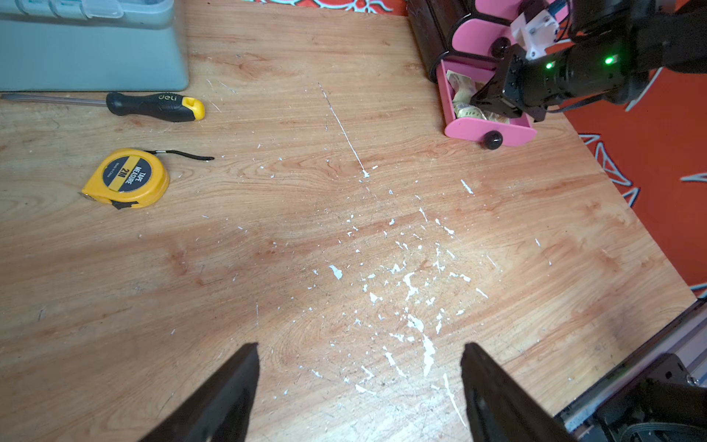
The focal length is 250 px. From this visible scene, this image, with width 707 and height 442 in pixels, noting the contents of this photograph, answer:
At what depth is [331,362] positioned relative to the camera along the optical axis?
10.07 inches

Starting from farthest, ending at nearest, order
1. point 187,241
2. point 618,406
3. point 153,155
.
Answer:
point 618,406 → point 153,155 → point 187,241

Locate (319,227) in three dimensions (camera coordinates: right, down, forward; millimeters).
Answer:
(-46, 16, 310)

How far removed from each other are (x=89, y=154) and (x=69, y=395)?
221 mm

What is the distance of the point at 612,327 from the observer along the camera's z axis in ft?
1.209

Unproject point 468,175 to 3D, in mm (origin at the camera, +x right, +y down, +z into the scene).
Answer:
(189, -62, 416)

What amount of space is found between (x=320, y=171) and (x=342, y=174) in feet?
0.102

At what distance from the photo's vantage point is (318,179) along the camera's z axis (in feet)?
1.103

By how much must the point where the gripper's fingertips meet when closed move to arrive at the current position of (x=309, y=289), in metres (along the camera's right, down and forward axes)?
(-0.053, 0.029, 0.183)

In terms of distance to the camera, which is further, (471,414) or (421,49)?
(421,49)

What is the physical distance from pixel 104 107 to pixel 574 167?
2.561 feet

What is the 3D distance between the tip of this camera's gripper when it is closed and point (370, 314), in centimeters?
19.9

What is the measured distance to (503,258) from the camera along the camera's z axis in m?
0.367

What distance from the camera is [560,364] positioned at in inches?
12.69

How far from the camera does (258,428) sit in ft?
0.724

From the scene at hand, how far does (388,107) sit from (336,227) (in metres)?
0.235

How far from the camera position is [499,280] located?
349 millimetres

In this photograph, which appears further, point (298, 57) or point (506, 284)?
point (298, 57)

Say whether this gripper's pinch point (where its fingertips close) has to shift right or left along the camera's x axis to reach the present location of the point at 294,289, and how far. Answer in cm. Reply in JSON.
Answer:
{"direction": "left", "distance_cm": 6.9}

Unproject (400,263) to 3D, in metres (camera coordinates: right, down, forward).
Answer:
(0.056, 0.059, 0.319)

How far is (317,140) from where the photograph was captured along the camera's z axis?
1.187ft

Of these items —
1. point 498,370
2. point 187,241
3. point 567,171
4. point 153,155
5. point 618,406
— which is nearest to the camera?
point 498,370

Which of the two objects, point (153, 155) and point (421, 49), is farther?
point (421, 49)

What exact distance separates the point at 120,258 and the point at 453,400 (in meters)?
0.373

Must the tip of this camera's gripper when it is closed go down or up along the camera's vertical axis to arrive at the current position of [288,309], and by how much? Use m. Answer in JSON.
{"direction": "down", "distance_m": 0.044}

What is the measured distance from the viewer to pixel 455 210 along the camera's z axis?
0.379 m

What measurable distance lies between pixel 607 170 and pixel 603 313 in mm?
386
